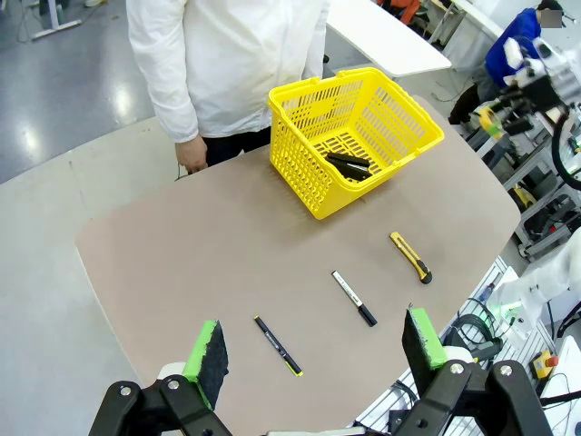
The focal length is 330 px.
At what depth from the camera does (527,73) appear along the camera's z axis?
1.383ft

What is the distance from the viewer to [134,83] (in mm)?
1938

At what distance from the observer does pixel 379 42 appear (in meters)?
1.272

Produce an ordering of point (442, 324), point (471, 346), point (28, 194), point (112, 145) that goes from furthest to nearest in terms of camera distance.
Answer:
point (112, 145) > point (28, 194) > point (471, 346) > point (442, 324)

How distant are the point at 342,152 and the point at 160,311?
0.573 meters

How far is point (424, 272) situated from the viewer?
0.712 metres

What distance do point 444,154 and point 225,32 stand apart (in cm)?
76.5

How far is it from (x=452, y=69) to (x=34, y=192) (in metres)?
4.300

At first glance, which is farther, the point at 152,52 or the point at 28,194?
the point at 28,194

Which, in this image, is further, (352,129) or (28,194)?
(28,194)

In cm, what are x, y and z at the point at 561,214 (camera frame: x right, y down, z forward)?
(226.8, -6.1, 207.0)

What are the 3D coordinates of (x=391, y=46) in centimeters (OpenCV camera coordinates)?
(45.6, -78.2, 127.7)

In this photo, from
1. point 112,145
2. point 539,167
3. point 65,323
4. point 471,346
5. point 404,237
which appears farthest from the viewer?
point 539,167

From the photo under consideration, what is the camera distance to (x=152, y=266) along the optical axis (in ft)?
1.878

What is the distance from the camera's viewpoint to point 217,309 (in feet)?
1.868

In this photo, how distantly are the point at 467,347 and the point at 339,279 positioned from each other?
1.681 ft

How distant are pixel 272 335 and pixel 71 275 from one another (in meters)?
1.213

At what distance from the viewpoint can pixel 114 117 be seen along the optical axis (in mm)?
1758

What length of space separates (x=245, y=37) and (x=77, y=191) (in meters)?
1.392

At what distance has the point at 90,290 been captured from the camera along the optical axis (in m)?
1.278

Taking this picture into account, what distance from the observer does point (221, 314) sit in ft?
1.859

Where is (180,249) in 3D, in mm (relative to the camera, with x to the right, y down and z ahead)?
(-208, 52, 602)

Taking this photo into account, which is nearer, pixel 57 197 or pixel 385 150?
pixel 385 150
